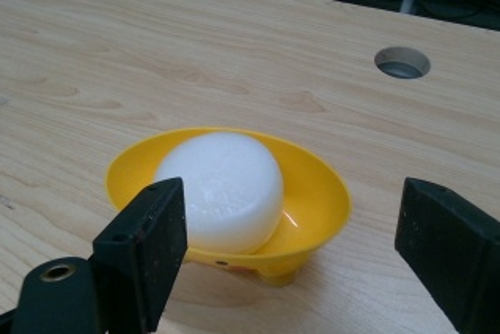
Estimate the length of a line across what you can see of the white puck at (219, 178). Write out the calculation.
Real size ≈ 6.6 cm
Edges: (196, 136), (257, 247)
Size in pixels = √((257 − 196)² + (247 − 136)²) = 127 px
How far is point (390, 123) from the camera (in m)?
0.270
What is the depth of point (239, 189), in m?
0.158
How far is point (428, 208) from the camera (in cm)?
8.9
